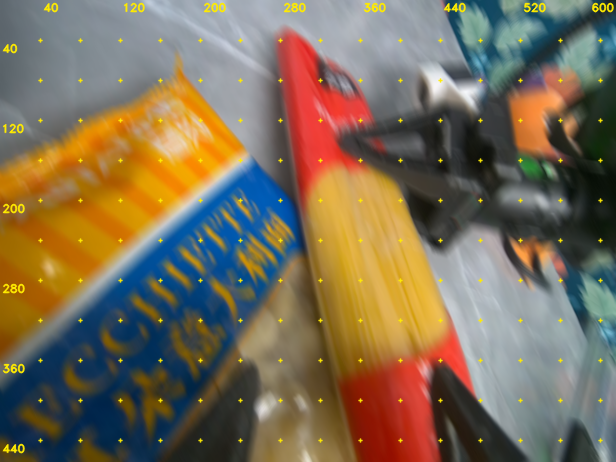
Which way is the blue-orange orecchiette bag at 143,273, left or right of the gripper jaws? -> left
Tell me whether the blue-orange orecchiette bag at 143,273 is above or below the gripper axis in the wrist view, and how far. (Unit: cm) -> 3 centimeters up
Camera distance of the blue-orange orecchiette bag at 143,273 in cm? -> 9 centimeters
